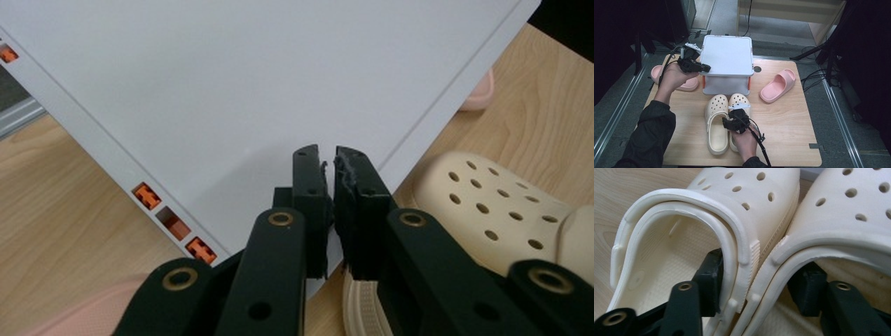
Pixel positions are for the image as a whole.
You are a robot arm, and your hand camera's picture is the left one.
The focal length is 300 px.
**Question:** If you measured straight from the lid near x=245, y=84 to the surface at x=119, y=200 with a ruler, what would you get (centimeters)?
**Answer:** Around 21 cm

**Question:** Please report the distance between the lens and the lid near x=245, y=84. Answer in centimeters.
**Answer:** Around 13 cm

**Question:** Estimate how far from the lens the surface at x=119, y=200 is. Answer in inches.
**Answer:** Around 11 in

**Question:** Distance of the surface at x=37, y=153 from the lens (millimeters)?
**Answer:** Around 278 mm

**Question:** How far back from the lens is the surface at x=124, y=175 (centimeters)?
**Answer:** Around 10 cm

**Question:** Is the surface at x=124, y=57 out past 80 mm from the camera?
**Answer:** Yes

